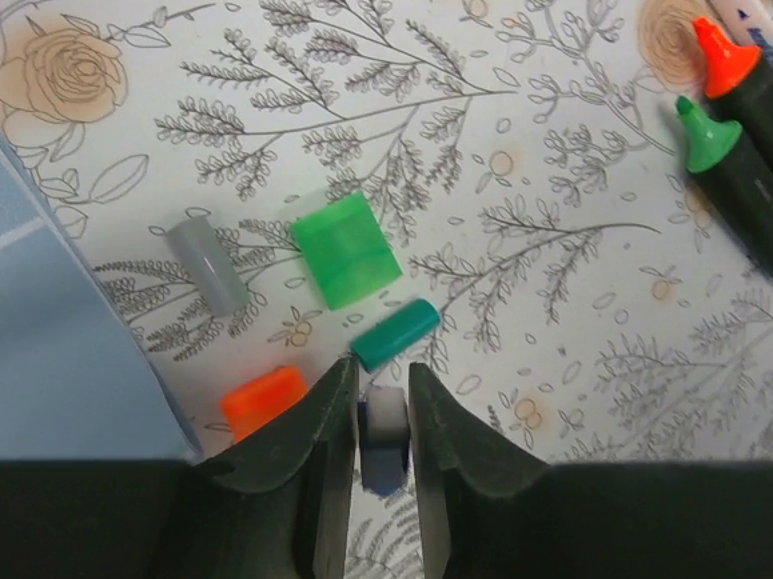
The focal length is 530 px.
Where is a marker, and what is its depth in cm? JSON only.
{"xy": [725, 164], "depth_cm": 20.3}
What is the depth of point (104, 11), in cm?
14.9
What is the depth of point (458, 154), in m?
0.185
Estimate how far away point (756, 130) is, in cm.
20.8
